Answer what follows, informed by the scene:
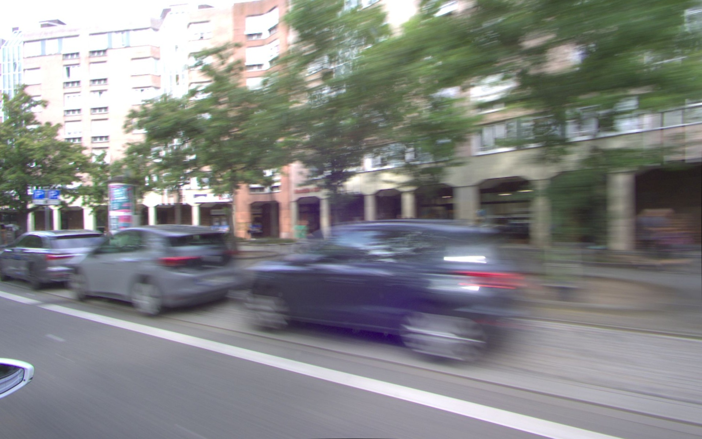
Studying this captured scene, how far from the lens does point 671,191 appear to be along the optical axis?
15919 millimetres

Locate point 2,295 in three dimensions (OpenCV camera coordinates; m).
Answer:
(-8.12, 1.54, 8.36)

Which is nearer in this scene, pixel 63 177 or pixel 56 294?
pixel 56 294

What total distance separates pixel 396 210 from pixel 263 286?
859 inches

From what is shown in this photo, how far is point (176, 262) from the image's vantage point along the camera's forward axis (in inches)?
243

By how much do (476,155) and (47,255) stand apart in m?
18.4

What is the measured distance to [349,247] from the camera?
613cm

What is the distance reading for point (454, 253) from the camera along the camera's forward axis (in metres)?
3.92

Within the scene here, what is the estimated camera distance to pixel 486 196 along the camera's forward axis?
22.0 metres

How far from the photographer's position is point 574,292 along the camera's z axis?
17.8 ft

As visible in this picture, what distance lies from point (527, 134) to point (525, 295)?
311 cm

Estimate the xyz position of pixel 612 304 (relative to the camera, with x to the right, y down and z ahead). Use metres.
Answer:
(4.45, 1.29, 6.11)

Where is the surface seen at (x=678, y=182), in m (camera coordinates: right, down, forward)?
(14.34, -1.87, 15.73)

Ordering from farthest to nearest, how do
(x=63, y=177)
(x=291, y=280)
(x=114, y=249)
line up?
(x=63, y=177) → (x=114, y=249) → (x=291, y=280)

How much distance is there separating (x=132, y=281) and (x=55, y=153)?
19.9 m

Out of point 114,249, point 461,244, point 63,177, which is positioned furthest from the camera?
point 63,177

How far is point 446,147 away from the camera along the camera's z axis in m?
14.7

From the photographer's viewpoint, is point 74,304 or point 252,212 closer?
point 74,304

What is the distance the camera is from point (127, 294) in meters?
6.60

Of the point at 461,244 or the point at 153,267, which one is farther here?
the point at 153,267

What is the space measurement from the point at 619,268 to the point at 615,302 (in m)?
5.22

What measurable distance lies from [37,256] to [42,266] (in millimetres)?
475

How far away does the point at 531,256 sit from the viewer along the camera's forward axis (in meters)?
14.3
